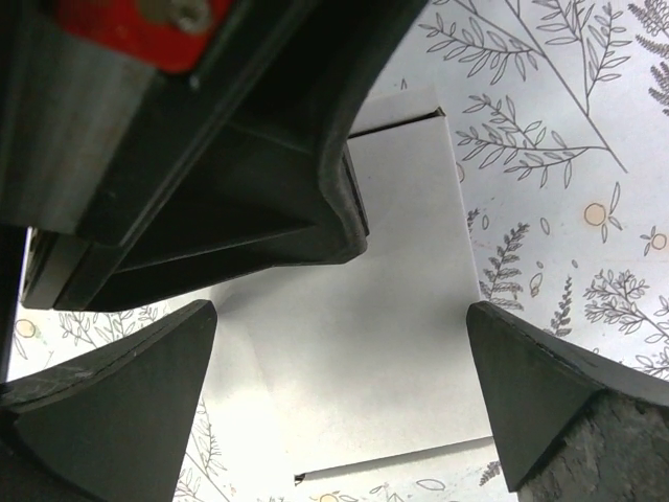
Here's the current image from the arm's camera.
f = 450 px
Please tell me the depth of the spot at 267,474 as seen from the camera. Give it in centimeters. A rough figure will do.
That's 20 centimeters.
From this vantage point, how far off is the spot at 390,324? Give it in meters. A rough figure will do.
Looks like 0.15 meters.
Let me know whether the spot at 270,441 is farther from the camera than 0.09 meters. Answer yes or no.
Yes.
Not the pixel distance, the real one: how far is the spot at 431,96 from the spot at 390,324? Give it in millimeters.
Best guess: 75 millimeters.
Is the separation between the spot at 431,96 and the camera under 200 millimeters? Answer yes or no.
Yes.
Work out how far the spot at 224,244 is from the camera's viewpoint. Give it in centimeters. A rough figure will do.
Estimated at 9 centimeters.
